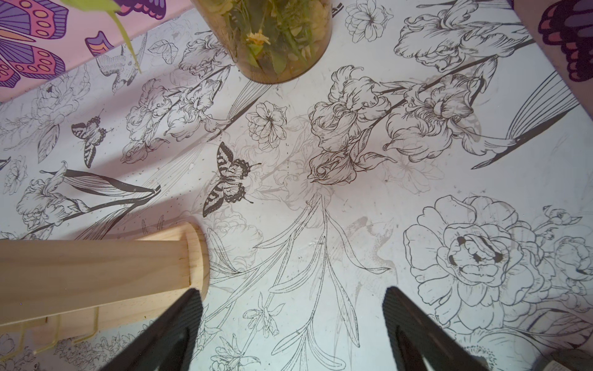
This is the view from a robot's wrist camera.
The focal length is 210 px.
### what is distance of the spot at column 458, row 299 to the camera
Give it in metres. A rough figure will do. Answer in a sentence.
Seen from the camera, the spot at column 458, row 299 lies at a depth of 0.18 metres.

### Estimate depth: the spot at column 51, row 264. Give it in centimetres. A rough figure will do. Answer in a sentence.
The camera sees the spot at column 51, row 264 at a depth of 12 centimetres.

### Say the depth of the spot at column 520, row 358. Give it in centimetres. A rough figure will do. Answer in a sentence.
Seen from the camera, the spot at column 520, row 358 lies at a depth of 16 centimetres.

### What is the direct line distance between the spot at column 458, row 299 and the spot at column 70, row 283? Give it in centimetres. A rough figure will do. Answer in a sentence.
The actual distance between the spot at column 458, row 299 and the spot at column 70, row 283 is close to 29 centimetres.

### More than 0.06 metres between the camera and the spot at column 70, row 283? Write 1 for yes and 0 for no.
1

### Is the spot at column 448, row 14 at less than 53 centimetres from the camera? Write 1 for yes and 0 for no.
1

